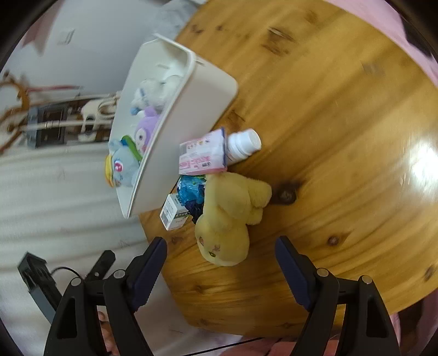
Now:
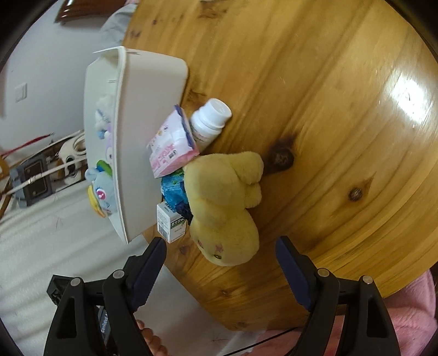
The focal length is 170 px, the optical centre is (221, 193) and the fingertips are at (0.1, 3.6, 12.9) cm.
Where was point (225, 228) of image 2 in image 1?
[227, 234]
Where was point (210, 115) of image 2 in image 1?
[244, 142]
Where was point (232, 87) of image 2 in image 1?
[269, 125]
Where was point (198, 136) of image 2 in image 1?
[229, 155]
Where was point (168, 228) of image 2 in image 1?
[171, 217]
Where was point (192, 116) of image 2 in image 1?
[229, 137]
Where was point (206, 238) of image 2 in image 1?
[209, 238]
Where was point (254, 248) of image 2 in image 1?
[243, 257]
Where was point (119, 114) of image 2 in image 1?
[169, 111]
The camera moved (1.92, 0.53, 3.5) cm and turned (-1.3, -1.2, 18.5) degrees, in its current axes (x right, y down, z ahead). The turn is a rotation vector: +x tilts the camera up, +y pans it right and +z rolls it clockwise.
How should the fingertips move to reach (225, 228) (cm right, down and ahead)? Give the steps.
In image 1: (227, 234)
Lens distortion: small
Without the rotation = (227, 234) rotated by (1.3, 1.2, -18.5) degrees = (243, 226)
Disparity in x = 243 − 225 = 18 px
Pixels from centre = 243 − 221 = 22 px
Depth = (focal length × move right − pixels from centre × move ahead) / disparity = (170 × 1.92 − 22 × 3.5) / 18 = (326.4 − 77) / 18 = 249.4 / 18 = 13.9 cm
Right of the camera = (x − centre x) × depth / focal length = (225 − 221) × 13.9 / 170 = 0.3 cm
Down from the camera = (y − centre y) × depth / focal length = (228 − 193) × 13.9 / 170 = 2.9 cm
Offset = (right, down, depth) − fingertips = (0.3, 2.9, 13.9) − (0.1, 3.6, 12.9) = (0.2, -0.7, 1.0) cm
Between the fingers? maybe
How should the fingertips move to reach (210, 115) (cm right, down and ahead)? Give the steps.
In image 1: (244, 142)
Lens distortion: small
Without the rotation = (244, 142) rotated by (1.3, 1.2, -18.5) degrees = (230, 132)
Disparity in x = 230 − 210 = 20 px
Pixels from centre = 230 − 221 = 9 px
Depth = (focal length × move right − pixels from centre × move ahead) / disparity = (170 × 1.92 − 9 × 3.5) / 20 = (326.4 − 31.5) / 20 = 294.9 / 20 = 14.7 cm
Right of the camera ≈ -1.1 cm
Down from the camera ≈ -7.3 cm
Offset = (right, down, depth) − fingertips = (-1.1, -7.3, 14.7) − (0.1, 3.6, 12.9) = (-1.2, -10.9, 1.8) cm
Between the fingers? no
